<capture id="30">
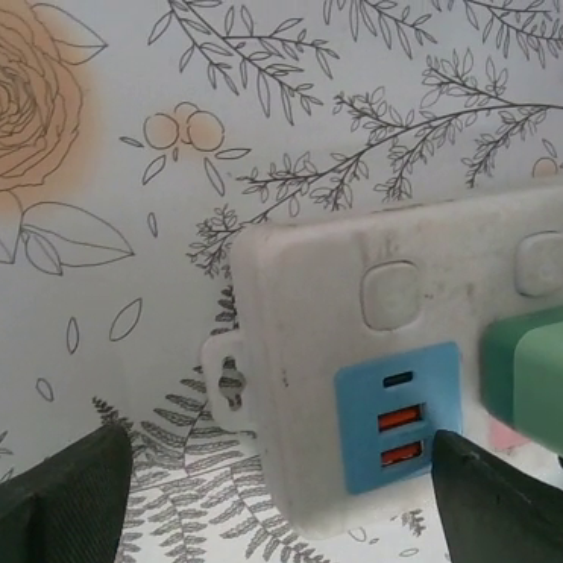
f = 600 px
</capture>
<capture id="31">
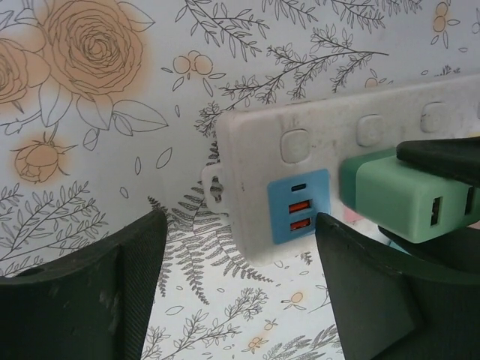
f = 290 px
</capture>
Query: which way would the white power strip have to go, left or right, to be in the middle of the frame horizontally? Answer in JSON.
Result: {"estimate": "left"}
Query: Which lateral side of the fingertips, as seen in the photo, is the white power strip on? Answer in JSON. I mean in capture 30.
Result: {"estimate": "right"}
